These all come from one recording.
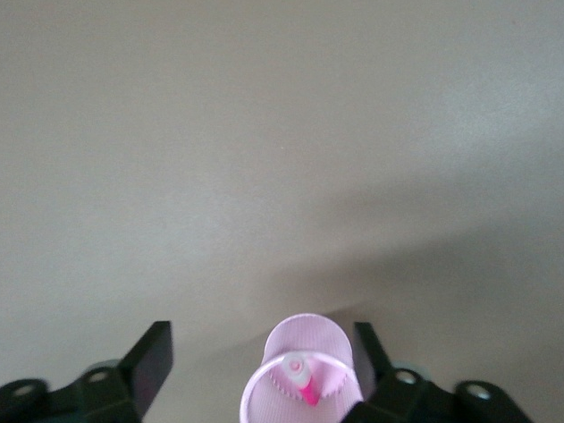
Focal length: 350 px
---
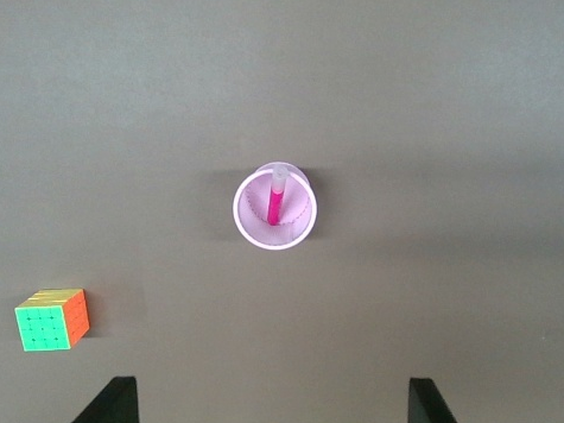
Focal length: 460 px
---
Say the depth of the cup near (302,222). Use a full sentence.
Relative to the camera, the cup near (302,222) sits at a depth of 21.7 in.
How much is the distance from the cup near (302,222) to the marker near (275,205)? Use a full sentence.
The distance separating the cup near (302,222) and the marker near (275,205) is roughly 1.5 in.
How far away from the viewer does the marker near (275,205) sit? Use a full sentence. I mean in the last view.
The camera is separated from the marker near (275,205) by 21.4 in.
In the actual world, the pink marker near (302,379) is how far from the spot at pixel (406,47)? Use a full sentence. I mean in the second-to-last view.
The vector from the pink marker near (302,379) to the spot at pixel (406,47) has a length of 12.3 in.
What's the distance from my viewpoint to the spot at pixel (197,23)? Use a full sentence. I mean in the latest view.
The distance from the camera to the spot at pixel (197,23) is 22.1 in.
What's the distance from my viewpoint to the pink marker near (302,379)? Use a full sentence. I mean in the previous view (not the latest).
Along the camera's viewing axis, the pink marker near (302,379) is 11.8 in out.
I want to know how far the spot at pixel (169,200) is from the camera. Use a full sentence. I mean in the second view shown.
The camera sees the spot at pixel (169,200) at a depth of 23.9 in.
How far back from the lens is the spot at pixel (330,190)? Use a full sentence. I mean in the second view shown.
From the lens, the spot at pixel (330,190) is about 23.4 in away.
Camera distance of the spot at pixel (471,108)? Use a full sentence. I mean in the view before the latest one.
The distance from the camera to the spot at pixel (471,108) is 12.3 in.
